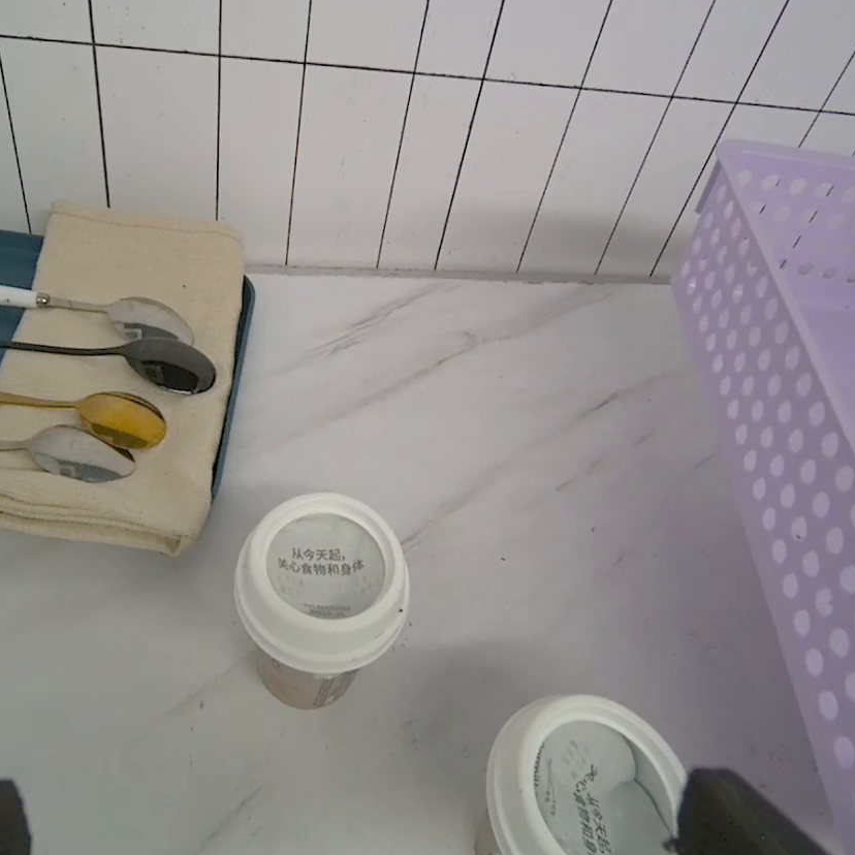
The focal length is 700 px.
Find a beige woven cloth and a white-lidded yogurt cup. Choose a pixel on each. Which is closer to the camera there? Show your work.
Beige woven cloth: at (114, 254), depth ≈ 47.1 cm
White-lidded yogurt cup: at (320, 568), depth ≈ 28.8 cm
Depths: 28.8 < 47.1
Closer to the camera: white-lidded yogurt cup
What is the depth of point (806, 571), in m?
0.26
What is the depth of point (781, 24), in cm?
50.5
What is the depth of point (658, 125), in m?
0.54
